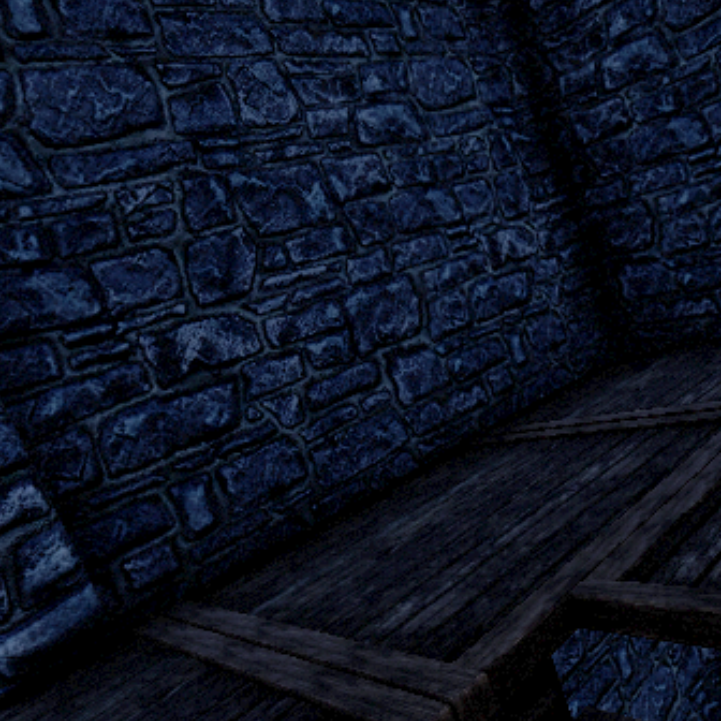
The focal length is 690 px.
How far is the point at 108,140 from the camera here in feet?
16.6

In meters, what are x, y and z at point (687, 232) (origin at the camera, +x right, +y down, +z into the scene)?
(3.58, -1.40, 6.94)

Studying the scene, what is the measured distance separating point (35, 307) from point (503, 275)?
426 centimetres

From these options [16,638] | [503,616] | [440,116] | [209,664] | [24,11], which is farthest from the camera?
[440,116]

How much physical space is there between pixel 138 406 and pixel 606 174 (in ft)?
18.3

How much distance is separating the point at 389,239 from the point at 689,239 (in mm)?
3376

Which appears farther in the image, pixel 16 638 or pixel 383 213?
pixel 383 213

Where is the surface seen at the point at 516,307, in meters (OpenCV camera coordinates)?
(1.67, -0.57, 7.07)

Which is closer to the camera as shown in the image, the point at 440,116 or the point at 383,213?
the point at 383,213

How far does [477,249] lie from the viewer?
6887 millimetres

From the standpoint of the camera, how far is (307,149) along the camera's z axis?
5955 mm

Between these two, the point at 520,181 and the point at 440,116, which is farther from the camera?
the point at 520,181

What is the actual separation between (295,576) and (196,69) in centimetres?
385

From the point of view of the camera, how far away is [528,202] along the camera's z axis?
7453 mm

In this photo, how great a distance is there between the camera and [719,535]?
2.78 meters

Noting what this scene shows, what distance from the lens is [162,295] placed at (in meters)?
5.11

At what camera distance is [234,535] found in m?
5.14

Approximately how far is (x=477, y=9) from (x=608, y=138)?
211 centimetres

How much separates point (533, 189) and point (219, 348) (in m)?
4.17

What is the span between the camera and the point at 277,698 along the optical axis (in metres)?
3.00

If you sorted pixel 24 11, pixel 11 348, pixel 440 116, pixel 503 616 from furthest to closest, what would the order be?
pixel 440 116, pixel 24 11, pixel 11 348, pixel 503 616

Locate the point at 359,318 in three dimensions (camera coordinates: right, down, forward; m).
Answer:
(0.03, -0.38, 5.98)

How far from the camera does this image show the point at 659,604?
95.1 inches
